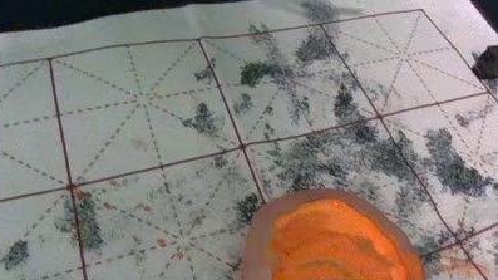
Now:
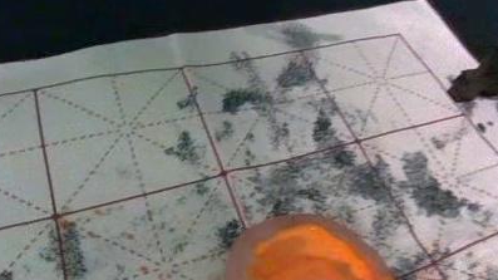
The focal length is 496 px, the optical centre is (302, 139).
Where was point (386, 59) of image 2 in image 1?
[409, 34]
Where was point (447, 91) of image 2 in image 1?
[471, 67]
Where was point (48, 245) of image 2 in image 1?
[63, 215]
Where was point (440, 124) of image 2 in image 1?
[465, 102]
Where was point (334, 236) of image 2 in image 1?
[357, 212]
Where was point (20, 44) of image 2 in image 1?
[34, 12]
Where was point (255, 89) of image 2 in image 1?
[274, 63]
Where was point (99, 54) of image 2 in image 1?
[115, 24]
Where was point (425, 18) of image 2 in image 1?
out of view
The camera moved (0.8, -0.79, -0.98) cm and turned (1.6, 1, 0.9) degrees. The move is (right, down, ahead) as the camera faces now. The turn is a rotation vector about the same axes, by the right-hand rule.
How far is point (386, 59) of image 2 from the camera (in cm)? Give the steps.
In image 1: (409, 34)
Lens distortion: small
Corrected for the turn = (409, 34) rotated by (-1.6, -1, -0.9) degrees = (398, 47)
Shift in x = 398 − 386 = 12 px
Pixels from centre = 398 − 302 = 96 px
Depth = (focal length × move right − pixels from centre × move ahead) / shift = (496 × 0.8 − 96 × (-0.98)) / 12 = (396.8 − (-94.08)) / 12 = 490.88 / 12 = 40.9 cm
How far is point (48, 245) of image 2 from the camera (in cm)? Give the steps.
In image 1: (63, 215)
Lens distortion: small
Corrected for the turn = (63, 215) rotated by (-1.6, -1, -0.9) degrees = (52, 234)
Shift in y = 234 − 245 = -11 px
Pixels from centre = 234 − 139 = 95 px
Depth = (focal length × move down − pixels from centre × move ahead) / shift = (496 × (-0.79) − 95 × (-0.98)) / (-11) = (-391.84 − (-93.1)) / (-11) = -298.74 / (-11) = 27.2 cm
